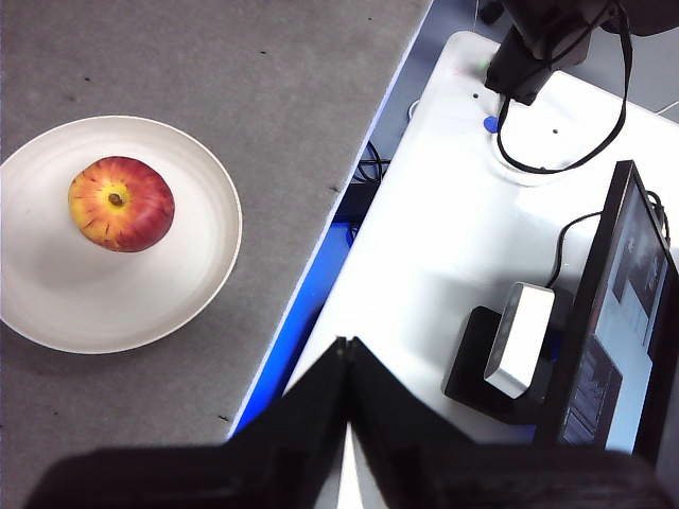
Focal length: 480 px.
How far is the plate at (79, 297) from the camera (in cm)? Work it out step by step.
True span ≈ 19.8 cm
Opposite edges: (120, 117), (120, 350)
Span in pixels = 350 - 117 = 233 px
Distance from the camera = focal length · true span / span in pixels = 480 · 19.8 / 233 = 40.8 cm
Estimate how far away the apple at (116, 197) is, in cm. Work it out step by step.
True span ≈ 7.3 cm
Opposite edges: (91, 164), (152, 245)
Span in pixels = √((152 - 91)² + (245 - 164)²) = 101 px
Distance from the camera = focal length · true span / span in pixels = 480 · 7.3 / 101 = 34.7 cm
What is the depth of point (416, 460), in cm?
5.9
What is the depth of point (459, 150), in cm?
48.0
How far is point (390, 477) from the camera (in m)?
0.074
